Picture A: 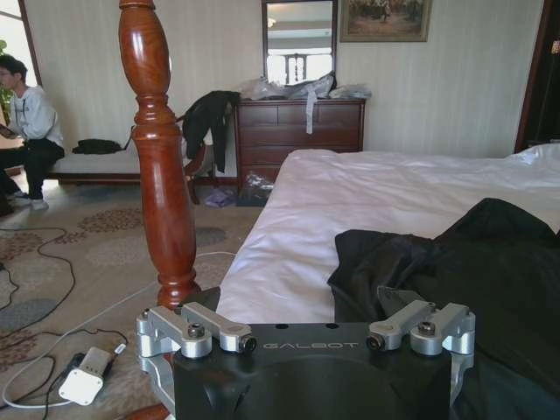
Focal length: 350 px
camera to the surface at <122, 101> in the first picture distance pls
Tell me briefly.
3.60 meters from the camera.
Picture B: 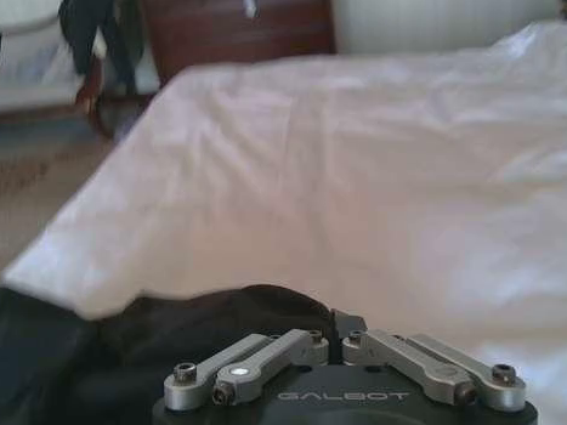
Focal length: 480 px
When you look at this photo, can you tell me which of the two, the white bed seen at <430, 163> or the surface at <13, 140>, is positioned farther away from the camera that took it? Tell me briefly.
I think the surface at <13, 140>.
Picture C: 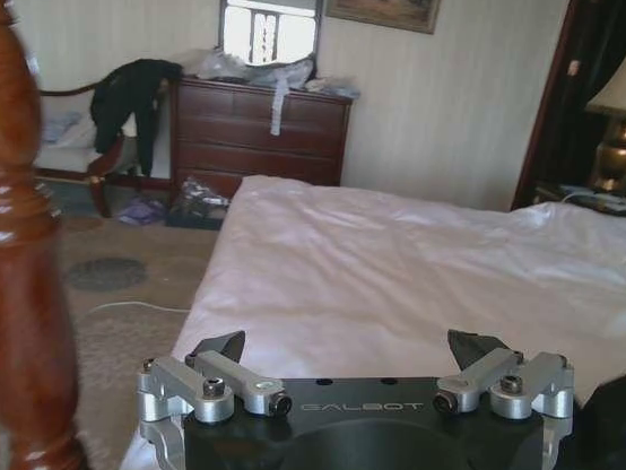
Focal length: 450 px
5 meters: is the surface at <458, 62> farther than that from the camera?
nope
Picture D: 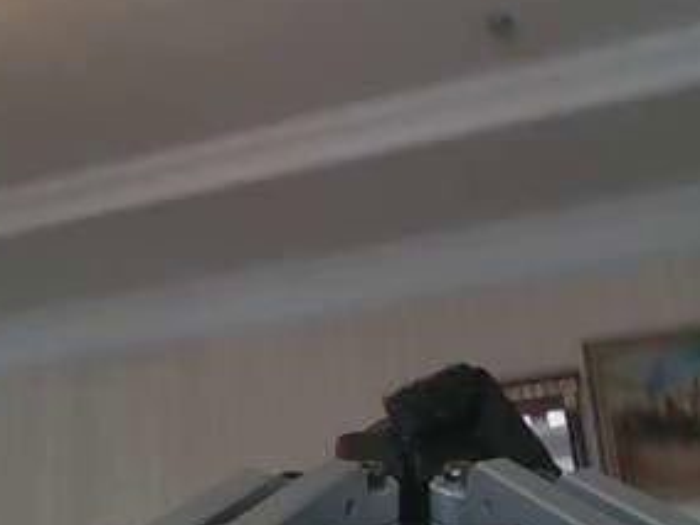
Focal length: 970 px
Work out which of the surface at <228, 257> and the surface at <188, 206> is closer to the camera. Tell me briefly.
The surface at <188, 206> is in front.
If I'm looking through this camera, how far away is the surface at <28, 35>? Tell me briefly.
The surface at <28, 35> sits about 2.44 meters away.
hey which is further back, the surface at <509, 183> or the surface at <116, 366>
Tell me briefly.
The surface at <116, 366> lies farther out.
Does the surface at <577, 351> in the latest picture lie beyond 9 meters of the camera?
nope
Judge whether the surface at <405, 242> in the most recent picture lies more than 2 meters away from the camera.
yep
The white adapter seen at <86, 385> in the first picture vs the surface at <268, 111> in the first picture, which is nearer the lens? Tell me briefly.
Closer: the white adapter seen at <86, 385> in the first picture
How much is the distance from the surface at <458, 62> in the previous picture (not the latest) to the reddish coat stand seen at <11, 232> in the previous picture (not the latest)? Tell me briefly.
roughly 3.47 meters
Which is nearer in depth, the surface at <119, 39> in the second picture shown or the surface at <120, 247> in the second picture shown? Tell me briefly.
The surface at <120, 247> in the second picture shown, by the look of it.
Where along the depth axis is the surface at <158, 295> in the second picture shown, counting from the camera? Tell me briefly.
Around 0.59 meters.
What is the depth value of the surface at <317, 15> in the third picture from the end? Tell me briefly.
I'd estimate 2.82 meters.
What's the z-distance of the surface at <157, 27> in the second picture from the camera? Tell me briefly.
Looks like 2.94 meters.
